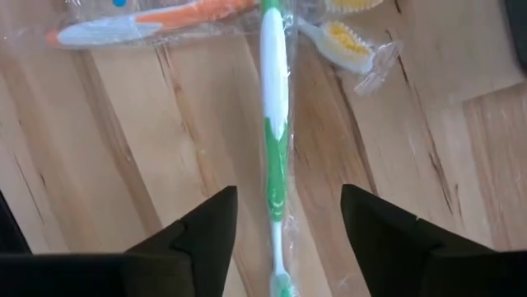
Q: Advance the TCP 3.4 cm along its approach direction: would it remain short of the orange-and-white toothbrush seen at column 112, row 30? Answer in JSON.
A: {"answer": true}
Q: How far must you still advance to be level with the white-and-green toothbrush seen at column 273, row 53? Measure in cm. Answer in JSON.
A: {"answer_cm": 3.7}
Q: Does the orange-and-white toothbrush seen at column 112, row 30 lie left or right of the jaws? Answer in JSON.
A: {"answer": "left"}
